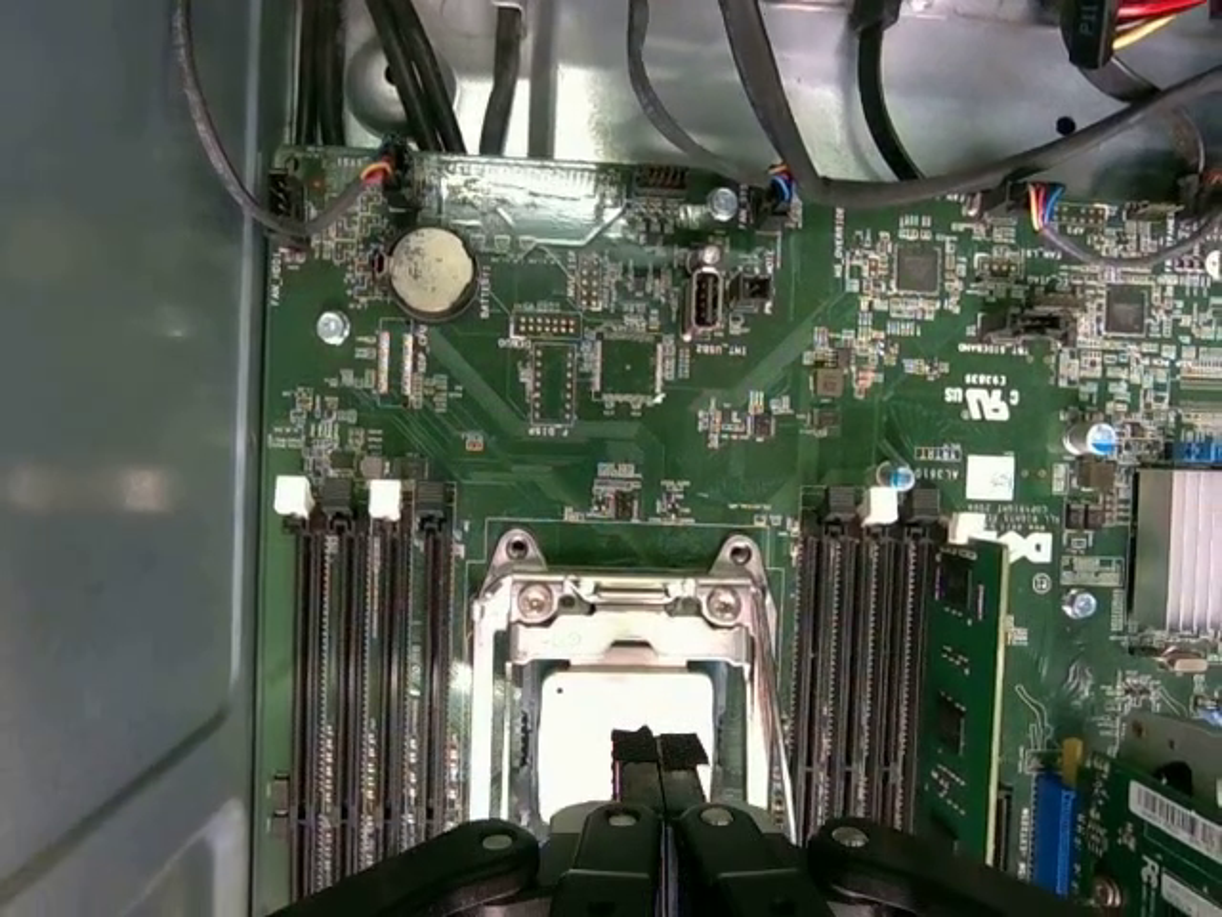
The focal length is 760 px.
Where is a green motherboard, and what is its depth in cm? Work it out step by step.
Pixel: (875, 342)
Opposite edges: (262, 533), (1131, 533)
Size in pixels = 1131 - 262 = 869 px
Actual size ≈ 22.4 cm
Depth = focal length × actual size / size in pixels = 760 × 22.4 / 869 = 19.6 cm
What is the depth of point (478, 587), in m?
0.186
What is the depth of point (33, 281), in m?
0.105
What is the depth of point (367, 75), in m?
0.197
